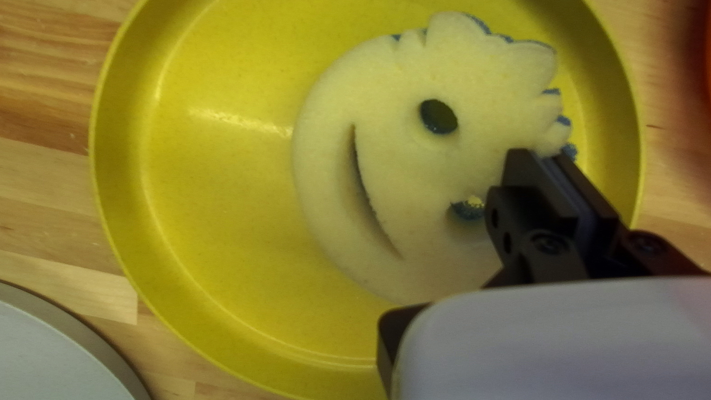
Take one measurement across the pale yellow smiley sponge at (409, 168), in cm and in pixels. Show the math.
Actual span ≈ 10.2 cm
Edges: (351, 278), (486, 26)
Span in pixels = √((486 - 351)² + (278 - 26)²) = 286 px
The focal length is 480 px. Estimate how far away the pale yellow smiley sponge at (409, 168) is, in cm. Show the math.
Depth = focal length × actual span / span in pixels = 480 × 10.2 / 286 = 17.1 cm
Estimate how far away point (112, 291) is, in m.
0.28
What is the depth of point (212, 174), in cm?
24.2
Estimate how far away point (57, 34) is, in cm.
22.2
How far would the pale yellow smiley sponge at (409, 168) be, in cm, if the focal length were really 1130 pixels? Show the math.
Depth = focal length × actual span / span in pixels = 1130 × 10.2 / 286 = 40.3 cm
